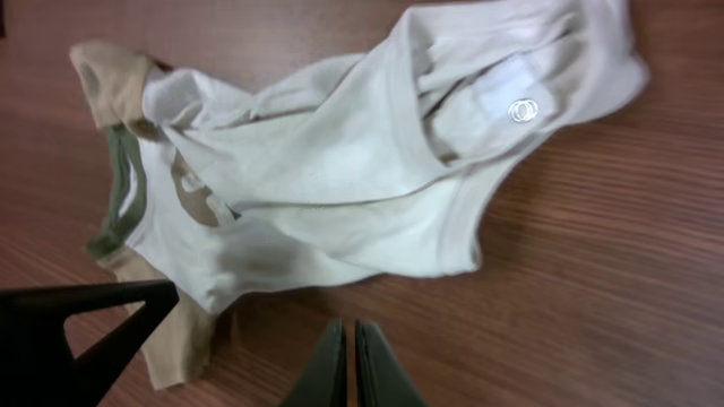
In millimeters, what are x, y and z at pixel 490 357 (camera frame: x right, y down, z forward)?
(66, 78, 184)

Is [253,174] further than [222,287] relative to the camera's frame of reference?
No

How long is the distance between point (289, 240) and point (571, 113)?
16.4cm

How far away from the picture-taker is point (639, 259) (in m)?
0.156

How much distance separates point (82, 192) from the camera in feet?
1.043

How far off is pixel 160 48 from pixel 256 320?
0.210 m

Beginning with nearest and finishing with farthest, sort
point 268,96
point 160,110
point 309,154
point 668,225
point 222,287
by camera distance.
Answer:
1. point 668,225
2. point 309,154
3. point 268,96
4. point 222,287
5. point 160,110

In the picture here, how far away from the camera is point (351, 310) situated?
215 mm

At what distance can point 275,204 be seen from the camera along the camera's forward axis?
0.686 ft

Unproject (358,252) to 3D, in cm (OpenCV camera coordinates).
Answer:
(0.0, 2.6, 18.9)

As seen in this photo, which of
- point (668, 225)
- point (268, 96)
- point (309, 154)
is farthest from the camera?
point (268, 96)

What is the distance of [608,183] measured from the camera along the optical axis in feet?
0.522

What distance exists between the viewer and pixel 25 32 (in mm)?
341

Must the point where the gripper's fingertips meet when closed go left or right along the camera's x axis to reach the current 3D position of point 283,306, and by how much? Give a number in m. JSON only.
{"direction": "left", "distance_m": 0.048}

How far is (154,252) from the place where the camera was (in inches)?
11.13

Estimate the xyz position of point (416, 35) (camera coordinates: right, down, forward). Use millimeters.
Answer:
(30, -86, 188)

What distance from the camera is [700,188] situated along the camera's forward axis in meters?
0.146

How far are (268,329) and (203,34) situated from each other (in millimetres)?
205

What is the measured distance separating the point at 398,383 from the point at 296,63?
20.1 centimetres

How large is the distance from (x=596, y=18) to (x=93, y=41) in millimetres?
357

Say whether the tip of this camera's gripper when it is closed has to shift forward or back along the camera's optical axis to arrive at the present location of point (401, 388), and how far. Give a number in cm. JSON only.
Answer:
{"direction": "back", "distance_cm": 3.5}

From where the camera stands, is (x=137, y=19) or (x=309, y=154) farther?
(x=137, y=19)

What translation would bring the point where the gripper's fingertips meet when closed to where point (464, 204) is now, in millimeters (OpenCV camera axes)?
(48, -34, 70)

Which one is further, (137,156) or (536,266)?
(137,156)

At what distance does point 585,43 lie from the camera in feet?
0.498

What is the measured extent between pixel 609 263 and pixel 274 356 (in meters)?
0.199

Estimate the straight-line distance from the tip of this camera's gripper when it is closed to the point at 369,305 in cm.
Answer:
11.8
